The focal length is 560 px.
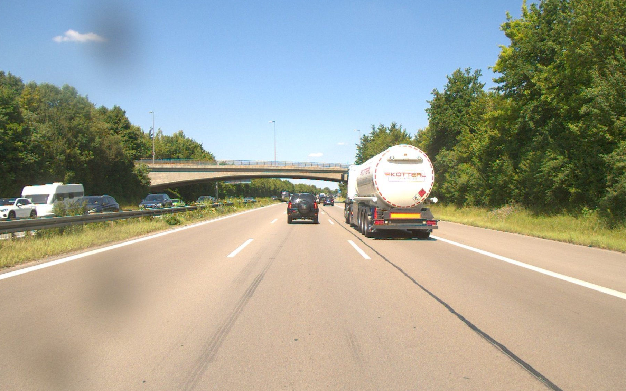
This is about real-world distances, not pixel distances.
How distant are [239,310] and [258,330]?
115 centimetres

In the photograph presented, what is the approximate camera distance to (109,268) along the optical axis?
11641 mm

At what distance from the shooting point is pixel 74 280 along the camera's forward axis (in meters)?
9.87

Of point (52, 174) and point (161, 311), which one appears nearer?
point (161, 311)

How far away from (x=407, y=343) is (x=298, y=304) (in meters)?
2.42

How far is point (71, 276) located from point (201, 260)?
3.28 m

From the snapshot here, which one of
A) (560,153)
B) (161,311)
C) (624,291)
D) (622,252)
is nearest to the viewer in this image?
(161,311)

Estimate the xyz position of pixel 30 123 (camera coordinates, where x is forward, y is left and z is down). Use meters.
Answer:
(58.63, 29.57, -7.22)

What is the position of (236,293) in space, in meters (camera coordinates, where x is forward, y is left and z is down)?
(8.72, 1.19, 1.46)

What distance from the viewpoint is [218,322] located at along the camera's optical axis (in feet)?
22.3

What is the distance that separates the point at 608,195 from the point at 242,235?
629 inches

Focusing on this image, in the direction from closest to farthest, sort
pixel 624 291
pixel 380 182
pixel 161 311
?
1. pixel 161 311
2. pixel 624 291
3. pixel 380 182

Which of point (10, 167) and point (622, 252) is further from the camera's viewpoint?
point (10, 167)

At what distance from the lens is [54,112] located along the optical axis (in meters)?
66.9

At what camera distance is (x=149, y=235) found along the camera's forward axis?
20677 mm

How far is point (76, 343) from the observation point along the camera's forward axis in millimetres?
5735

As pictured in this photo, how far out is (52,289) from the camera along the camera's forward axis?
8865 mm

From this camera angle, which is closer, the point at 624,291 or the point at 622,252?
the point at 624,291

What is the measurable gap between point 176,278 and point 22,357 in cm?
499

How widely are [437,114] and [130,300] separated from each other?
50690 mm

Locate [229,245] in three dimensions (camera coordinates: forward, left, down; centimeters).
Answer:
(1695, 253, 145)

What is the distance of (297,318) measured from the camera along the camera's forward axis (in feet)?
22.8

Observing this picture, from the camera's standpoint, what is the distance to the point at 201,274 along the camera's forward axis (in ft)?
35.8
